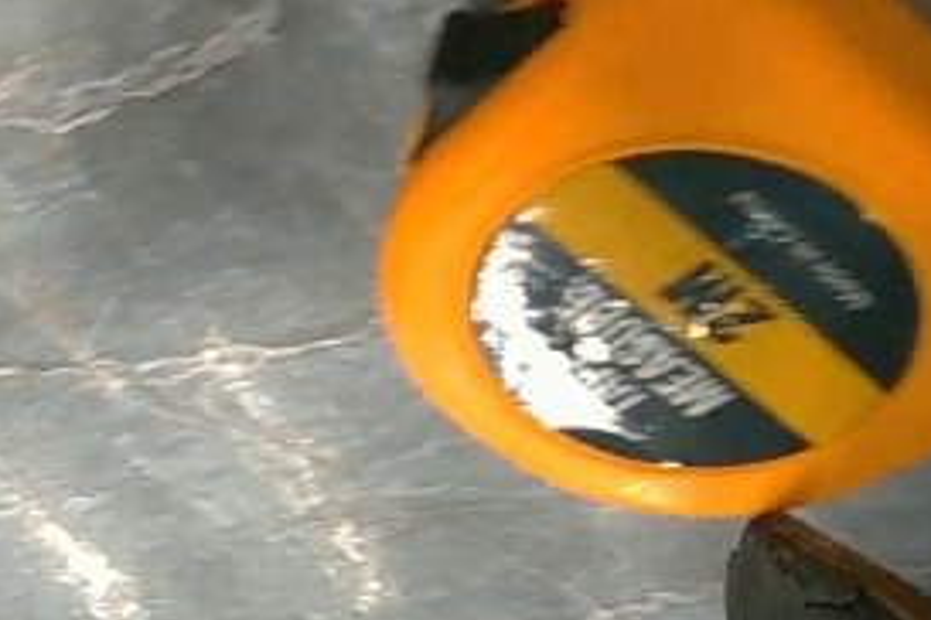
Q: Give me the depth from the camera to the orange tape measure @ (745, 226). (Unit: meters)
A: 0.114
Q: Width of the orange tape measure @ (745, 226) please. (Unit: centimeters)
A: 6.1
